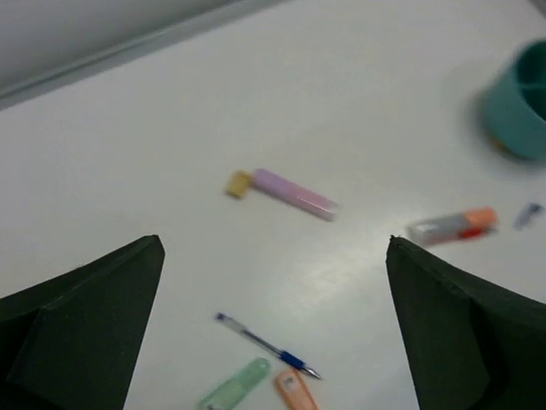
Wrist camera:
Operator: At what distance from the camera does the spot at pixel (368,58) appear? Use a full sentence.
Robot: The spot at pixel (368,58) lies at roughly 59.1 cm from the camera.
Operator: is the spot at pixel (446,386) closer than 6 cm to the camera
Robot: no
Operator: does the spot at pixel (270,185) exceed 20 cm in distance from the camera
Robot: yes
